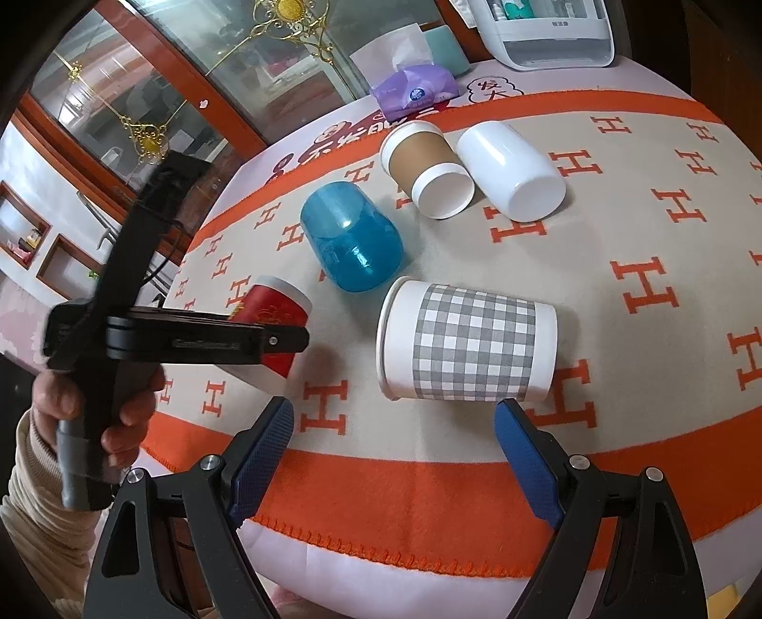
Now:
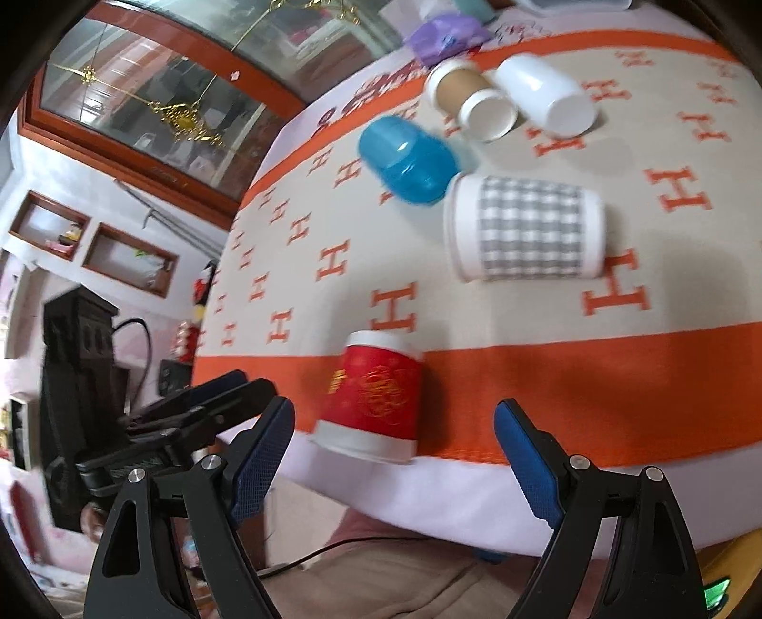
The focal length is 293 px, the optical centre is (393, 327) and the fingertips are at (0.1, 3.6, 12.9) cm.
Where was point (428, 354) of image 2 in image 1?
[356, 461]
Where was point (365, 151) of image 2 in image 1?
[309, 219]
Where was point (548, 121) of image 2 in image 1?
[509, 206]
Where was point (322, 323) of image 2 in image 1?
[253, 406]
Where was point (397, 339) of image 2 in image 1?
[326, 441]
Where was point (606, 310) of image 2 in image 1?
[550, 429]
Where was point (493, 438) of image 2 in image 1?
[422, 549]
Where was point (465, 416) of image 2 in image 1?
[393, 526]
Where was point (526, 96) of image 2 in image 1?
[488, 173]
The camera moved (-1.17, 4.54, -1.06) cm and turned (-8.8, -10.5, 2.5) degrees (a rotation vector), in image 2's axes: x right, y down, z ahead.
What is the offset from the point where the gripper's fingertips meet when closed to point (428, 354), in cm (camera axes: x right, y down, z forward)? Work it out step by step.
Same point in image 1: (356, 461)
Lens distortion: too large to triangulate
Depth by eye: about 22.0 cm
Right of the camera = (x - centre x) * depth / focal length = (428 - 393) * 22.0 / 293 = 2.6 cm
Down from the camera = (y - centre y) * depth / focal length = (354 - 327) * 22.0 / 293 = 2.0 cm
From the fingertips = (right, down, depth) - fingertips = (2.6, 2.0, 22.0) - (0.1, 3.6, 12.9) = (2.5, -1.6, 9.1) cm
Between the fingers? no
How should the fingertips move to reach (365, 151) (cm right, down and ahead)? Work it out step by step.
Same point in image 1: (309, 219)
Lens distortion: too large to triangulate
Depth by eye: about 26.5 cm
Right of the camera: about -2.9 cm
Down from the camera: about -18.4 cm
From the fingertips = (right, down, depth) - fingertips = (-2.9, -18.4, 26.5) - (0.1, 3.6, 12.9) = (-3.0, -22.0, 13.6) cm
Between the fingers? no
